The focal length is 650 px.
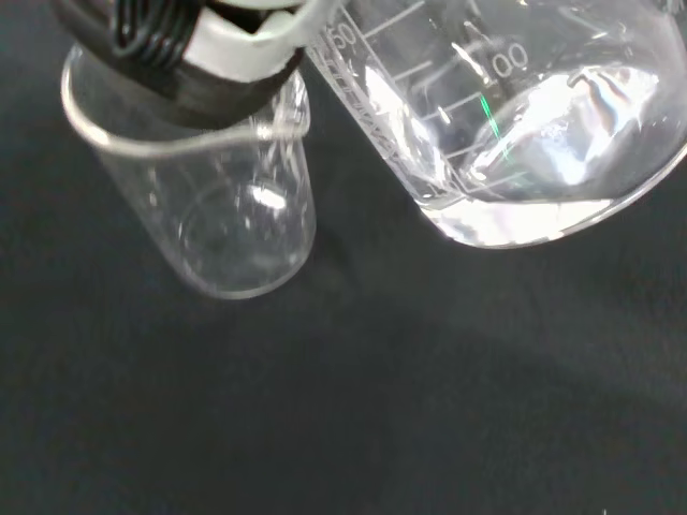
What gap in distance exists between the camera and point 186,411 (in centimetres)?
24.7

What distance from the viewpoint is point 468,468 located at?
232 millimetres

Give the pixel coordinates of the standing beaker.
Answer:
(216, 205)

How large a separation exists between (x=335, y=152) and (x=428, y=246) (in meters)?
0.065

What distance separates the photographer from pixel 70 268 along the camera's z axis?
11.02 inches

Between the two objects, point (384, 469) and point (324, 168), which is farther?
point (324, 168)

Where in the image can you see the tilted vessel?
(505, 119)

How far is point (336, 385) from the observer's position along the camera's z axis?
0.817 feet

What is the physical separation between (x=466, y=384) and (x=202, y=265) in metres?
0.118

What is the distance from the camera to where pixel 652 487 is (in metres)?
0.226

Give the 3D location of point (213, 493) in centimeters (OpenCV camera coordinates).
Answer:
(-4.7, 8.3, 23.2)

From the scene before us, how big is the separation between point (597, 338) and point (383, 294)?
0.084 m

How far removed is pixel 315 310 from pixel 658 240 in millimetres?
144

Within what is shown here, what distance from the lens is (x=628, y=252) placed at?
270mm

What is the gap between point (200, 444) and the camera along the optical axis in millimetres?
241

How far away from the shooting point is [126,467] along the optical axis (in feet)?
0.782

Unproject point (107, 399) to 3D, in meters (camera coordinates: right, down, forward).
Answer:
(-0.091, 0.054, 0.251)
